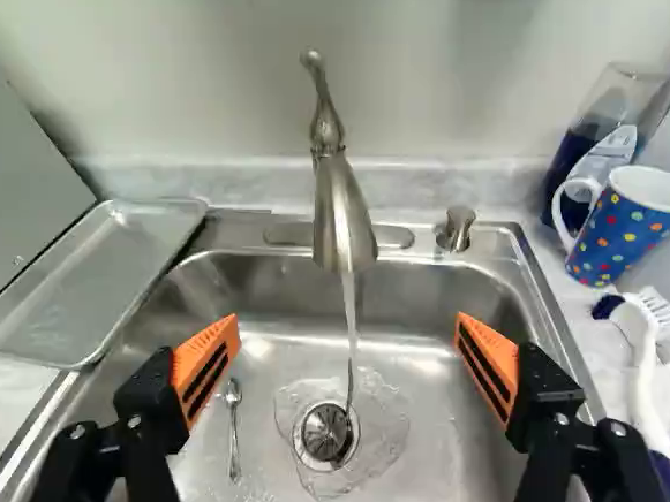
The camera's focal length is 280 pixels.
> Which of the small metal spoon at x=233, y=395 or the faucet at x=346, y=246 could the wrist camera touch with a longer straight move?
the small metal spoon
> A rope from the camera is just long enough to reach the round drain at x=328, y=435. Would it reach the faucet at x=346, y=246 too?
yes
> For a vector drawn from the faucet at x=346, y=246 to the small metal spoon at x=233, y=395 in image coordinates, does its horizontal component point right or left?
left
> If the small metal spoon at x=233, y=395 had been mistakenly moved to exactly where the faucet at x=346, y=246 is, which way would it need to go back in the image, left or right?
left
